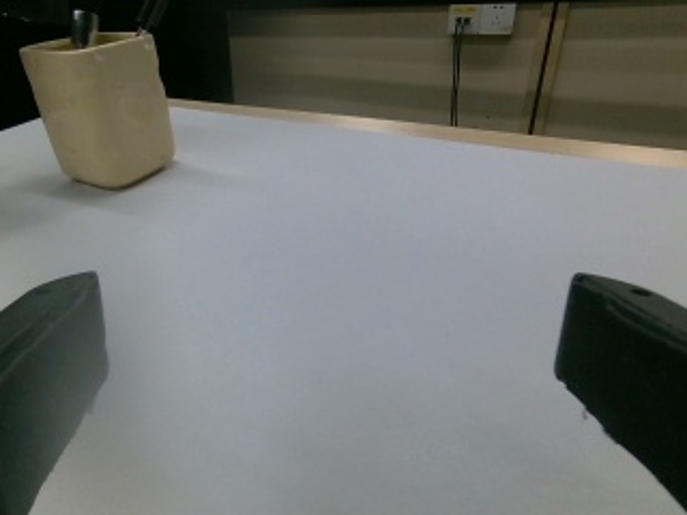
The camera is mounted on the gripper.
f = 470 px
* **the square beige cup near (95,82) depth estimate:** 33.5 centimeters
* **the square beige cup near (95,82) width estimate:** 9.8 centimeters
